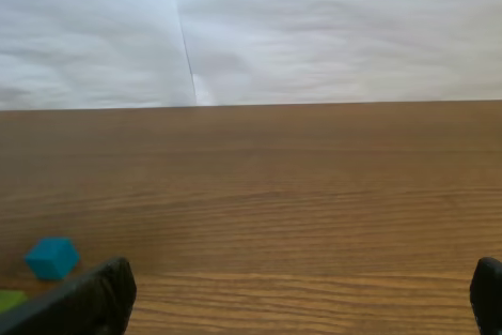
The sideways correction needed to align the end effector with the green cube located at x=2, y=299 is 0.23 m to the left.
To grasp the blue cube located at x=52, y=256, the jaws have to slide left.
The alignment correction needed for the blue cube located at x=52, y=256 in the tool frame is 0.22 m to the left and 0.14 m down.
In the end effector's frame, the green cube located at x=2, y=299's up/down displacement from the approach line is 0.14 m down.
